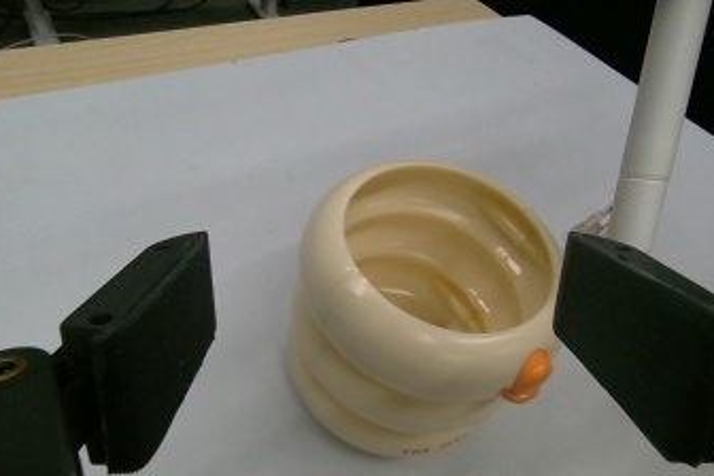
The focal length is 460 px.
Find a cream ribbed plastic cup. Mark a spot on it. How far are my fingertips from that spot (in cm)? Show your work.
Where the fingertips would meet: at (395, 263), depth ≈ 11.2 cm
Cream ribbed plastic cup: at (432, 260), depth ≈ 23.4 cm
Ahead = object depth - fingertip depth = 23.4 - 11.2 = 12.2 cm
Right of the fingertips ≈ 2.9 cm
Down from the fingertips ≈ 0.0 cm
Total distance = √(ahead² + right² + down²) = √(12.2² + 2.9² + 0.0²) = 12.5 cm
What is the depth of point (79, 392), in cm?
6.3
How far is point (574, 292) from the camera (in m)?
0.098
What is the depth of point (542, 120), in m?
0.418
